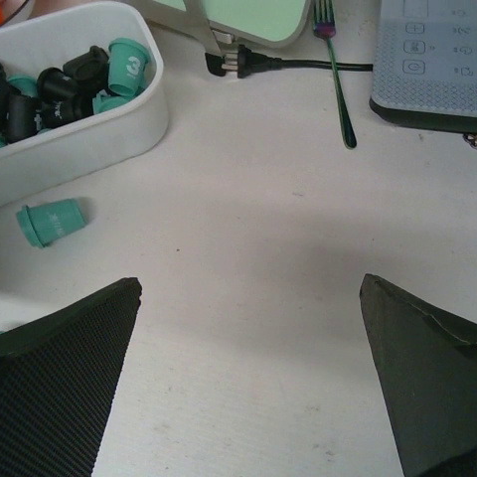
Q: Suppose a hand presses on the camera-view right side of the green cup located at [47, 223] and shoves it sideways; will the green cup go away from the gripper or toward the gripper? Format: JSON
A: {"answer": "away from the gripper"}
Q: Turning the camera which way, left or right, would fail to move the green cup toward the centre of the frame? Format: JSON
A: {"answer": "right"}
